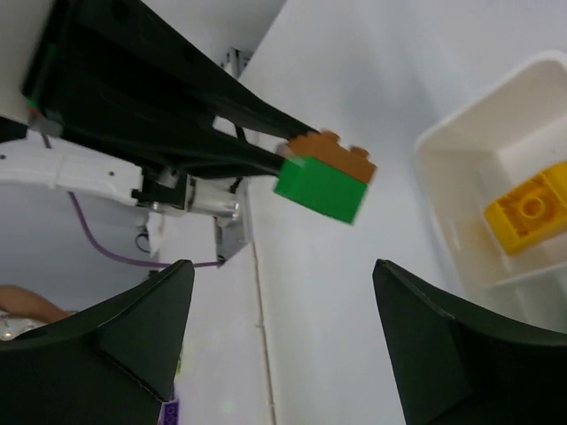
A horizontal line sweeps down the photo from the top edge. Which of the yellow lego at x=528, y=216 or the brown lego at x=322, y=145 does it touch first?
A. the brown lego
B. the yellow lego
A
If you sort the yellow lego at x=528, y=216 and the brown lego at x=322, y=145 by negative x ascending, which is at index 0, the brown lego at x=322, y=145 or the yellow lego at x=528, y=216?
A. the yellow lego
B. the brown lego
A
If you cropped inward from the left edge of this photo, which would be cut off first, the green lego at x=307, y=181 or the yellow lego at x=528, y=216?
A. the green lego
B. the yellow lego
A
